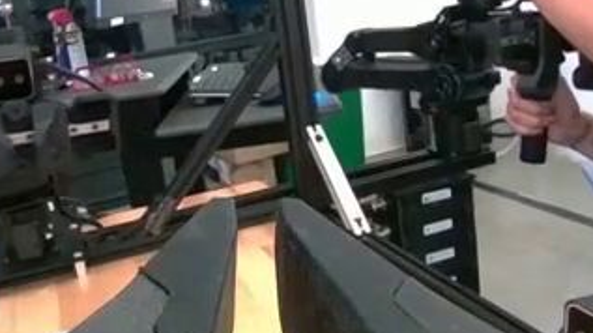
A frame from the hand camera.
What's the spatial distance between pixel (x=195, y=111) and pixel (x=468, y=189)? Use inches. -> 22.0 inches.
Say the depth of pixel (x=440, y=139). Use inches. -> 35.0 inches.
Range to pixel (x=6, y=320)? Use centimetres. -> 60.3 centimetres.
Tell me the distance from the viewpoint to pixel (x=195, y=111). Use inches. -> 47.6 inches.
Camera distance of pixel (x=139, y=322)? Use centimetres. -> 6.1 centimetres.
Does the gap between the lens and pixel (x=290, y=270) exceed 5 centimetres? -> Yep.
